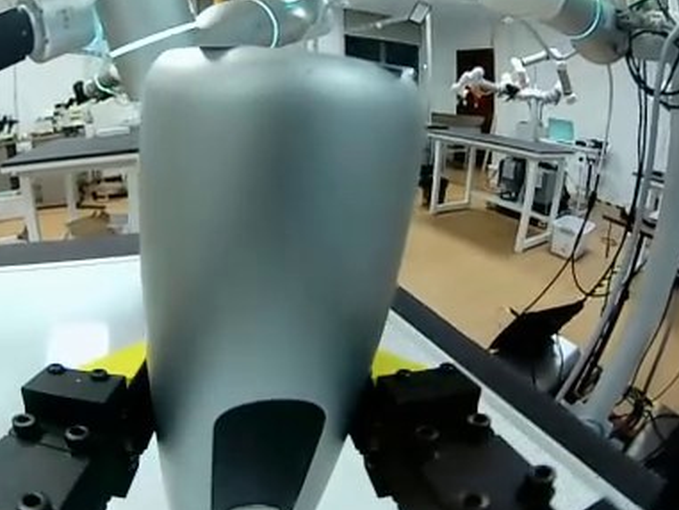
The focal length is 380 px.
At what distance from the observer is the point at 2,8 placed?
2.436 m

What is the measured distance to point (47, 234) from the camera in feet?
7.514

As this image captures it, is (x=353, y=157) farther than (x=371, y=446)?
No

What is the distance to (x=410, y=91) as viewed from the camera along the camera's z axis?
0.062 m

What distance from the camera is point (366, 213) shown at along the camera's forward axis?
6.4 centimetres

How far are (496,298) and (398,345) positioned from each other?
6.175 ft

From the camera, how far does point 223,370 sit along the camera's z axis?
0.220 feet

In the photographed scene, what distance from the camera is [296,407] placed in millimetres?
75

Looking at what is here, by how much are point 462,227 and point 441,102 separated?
3.622 meters

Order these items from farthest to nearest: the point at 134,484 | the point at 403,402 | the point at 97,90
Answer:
the point at 97,90 > the point at 134,484 > the point at 403,402

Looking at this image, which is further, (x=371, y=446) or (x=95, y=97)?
(x=95, y=97)

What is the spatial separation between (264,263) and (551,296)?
2419 millimetres

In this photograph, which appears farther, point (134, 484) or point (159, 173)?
point (134, 484)

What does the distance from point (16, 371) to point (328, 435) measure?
31.1cm

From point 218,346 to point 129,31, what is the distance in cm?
35.0

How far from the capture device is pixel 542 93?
301.9 centimetres

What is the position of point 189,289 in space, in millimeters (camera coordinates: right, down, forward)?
(-26, 6, 62)

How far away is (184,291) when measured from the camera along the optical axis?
6.2 centimetres

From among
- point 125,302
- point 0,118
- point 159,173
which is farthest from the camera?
point 0,118

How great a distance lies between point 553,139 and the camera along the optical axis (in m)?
3.727

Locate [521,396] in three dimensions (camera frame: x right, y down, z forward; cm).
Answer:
(16.3, 12.4, 28.5)

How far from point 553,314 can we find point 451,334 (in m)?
0.803

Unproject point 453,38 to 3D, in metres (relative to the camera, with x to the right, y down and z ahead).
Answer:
(2.192, -3.626, 5.619)
